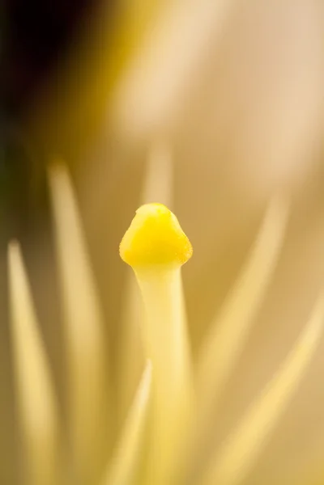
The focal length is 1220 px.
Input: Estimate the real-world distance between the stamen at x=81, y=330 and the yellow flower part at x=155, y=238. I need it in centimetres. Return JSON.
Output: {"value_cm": 0.8}
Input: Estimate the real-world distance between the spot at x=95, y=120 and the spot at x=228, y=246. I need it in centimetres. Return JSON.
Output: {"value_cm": 0.9}
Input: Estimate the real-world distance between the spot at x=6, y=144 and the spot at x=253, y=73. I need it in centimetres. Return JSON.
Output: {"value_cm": 1.2}
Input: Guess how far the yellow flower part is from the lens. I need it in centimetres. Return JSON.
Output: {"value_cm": 4.9}
